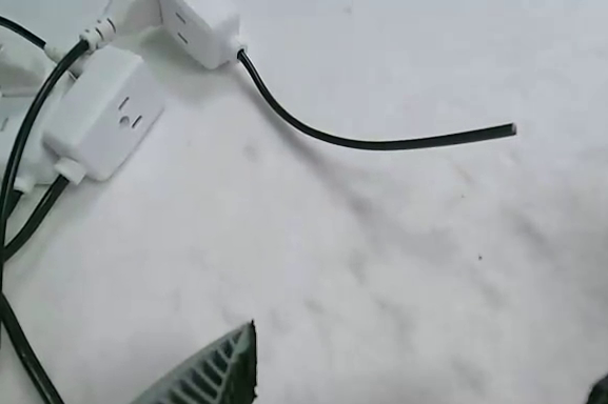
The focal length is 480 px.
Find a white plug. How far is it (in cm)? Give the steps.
Location: (110, 109)
Endpoints: (62, 173), (143, 60)
Size in pixels = √((143 - 62)² + (173 - 60)²) = 139 px
Physical size ≈ 5.5 cm
Depth = focal length × physical size / size in pixels = 480 × 5.5 / 139 = 19.0 cm
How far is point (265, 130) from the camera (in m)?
0.200
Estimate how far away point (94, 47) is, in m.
0.190
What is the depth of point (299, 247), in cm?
18.1
